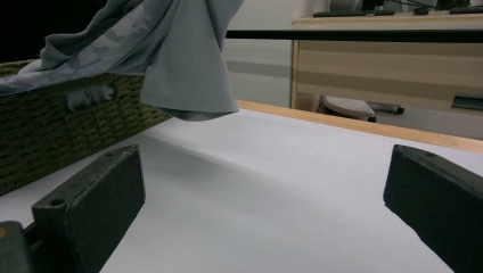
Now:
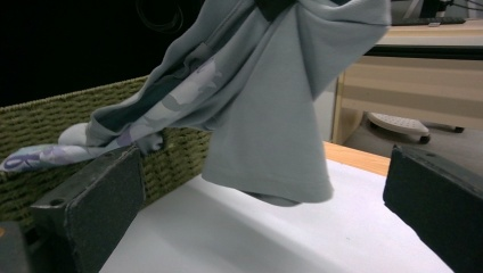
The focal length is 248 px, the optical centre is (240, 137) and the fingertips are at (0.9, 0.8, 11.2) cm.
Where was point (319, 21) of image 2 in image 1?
out of view
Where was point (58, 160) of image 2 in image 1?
[17, 84]
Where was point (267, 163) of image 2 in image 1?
[187, 85]
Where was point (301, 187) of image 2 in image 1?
[211, 101]
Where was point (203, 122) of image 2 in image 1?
[142, 63]
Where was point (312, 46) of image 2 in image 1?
out of view
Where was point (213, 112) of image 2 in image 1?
[148, 52]
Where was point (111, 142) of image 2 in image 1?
[63, 64]
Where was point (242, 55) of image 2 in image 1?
[165, 3]
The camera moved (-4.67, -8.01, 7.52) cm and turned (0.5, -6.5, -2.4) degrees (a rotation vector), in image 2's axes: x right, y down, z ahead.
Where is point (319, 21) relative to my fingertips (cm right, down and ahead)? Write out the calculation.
Match in image 1: out of view, so can't triangulate
Depth ≈ 16.4 cm
Right of the camera = (x - centre x) * depth / focal length = (319 - 240) * 16.4 / 248 = 5.2 cm
Down from the camera = (y - centre y) * depth / focal length = (21 - 137) * 16.4 / 248 = -7.7 cm
Offset = (right, down, depth) - fingertips = (5.2, -7.7, 16.4) - (0.9, 0.8, 11.2) = (4.3, -8.5, 5.2) cm
Between the fingers? no
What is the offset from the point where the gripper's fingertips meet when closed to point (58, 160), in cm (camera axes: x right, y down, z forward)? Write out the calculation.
Match in image 1: (17, 84)
Lens distortion: small
With the camera's turn undone = (17, 84) rotated by (-0.5, 6.5, 2.4) degrees = (66, 83)
Shift in y = 83 - 160 = -77 px
Pixels from centre = 83 - 137 = -54 px
Depth = (focal length * move down - pixels from centre * move ahead) / shift = (248 * (-8.01) - (-54) * 7.52) / (-77) = (-1986.48 - (-406.08)) / (-77) = -1580.4 / (-77) = 20.5 cm
Right of the camera ≈ -15.2 cm
Down from the camera ≈ 2.0 cm
Offset = (right, down, depth) - fingertips = (-15.2, 2.0, 20.5) - (0.9, 0.8, 11.2) = (-16.1, 1.2, 9.3) cm
Between the fingers? no
